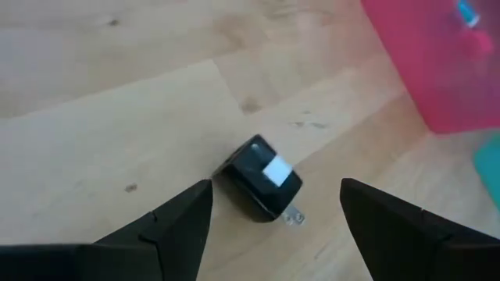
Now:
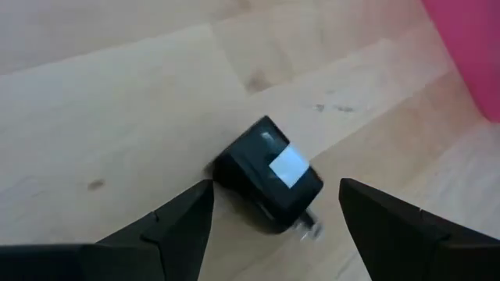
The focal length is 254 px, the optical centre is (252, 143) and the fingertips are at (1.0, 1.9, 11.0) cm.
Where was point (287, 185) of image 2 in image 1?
[276, 185]
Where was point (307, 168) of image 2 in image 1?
[290, 172]
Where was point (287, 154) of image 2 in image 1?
[275, 162]
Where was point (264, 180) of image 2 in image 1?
[258, 183]
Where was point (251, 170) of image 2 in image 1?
[248, 175]
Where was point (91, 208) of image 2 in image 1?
[127, 206]
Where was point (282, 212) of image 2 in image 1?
[272, 206]
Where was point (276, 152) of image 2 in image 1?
[266, 161]
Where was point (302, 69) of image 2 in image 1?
[285, 95]
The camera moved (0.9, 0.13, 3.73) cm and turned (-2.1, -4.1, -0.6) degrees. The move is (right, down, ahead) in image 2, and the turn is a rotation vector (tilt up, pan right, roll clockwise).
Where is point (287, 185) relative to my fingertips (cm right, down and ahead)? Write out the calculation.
In image 1: (276, 185)
Lens distortion: small
With the camera's turn undone = (276, 185) rotated by (2.1, 4.1, 0.6) degrees = (294, 176)
Shift in y = 176 - 185 = -9 px, too small to triangulate
Depth ≈ 10.2 cm
Right of the camera = (x - centre x) · depth / focal length = (287 - 252) · 10.2 / 254 = 1.4 cm
Down from the camera = (y - centre y) · depth / focal length = (185 - 143) · 10.2 / 254 = 1.7 cm
From the fingertips = (right, down, depth) - fingertips = (1.4, 1.7, 10.2) - (1.0, 1.9, 11.0) = (0.4, -0.2, -0.8) cm
Would closing now pinch that exact spot? yes
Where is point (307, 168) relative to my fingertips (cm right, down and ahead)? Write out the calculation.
In image 1: (290, 172)
Lens distortion: small
With the camera's turn undone = (290, 172) rotated by (2.1, 4.1, 0.6) degrees = (308, 163)
Shift in y = 163 - 168 = -5 px, too small to triangulate
Depth ≈ 10.6 cm
Right of the camera = (x - centre x) · depth / focal length = (307 - 252) · 10.6 / 254 = 2.3 cm
Down from the camera = (y - centre y) · depth / focal length = (168 - 143) · 10.6 / 254 = 1.0 cm
From the fingertips = (right, down, depth) - fingertips = (2.3, 1.0, 10.6) - (1.0, 1.9, 11.0) = (1.3, -0.9, -0.4) cm
Would closing now pinch that exact spot? yes
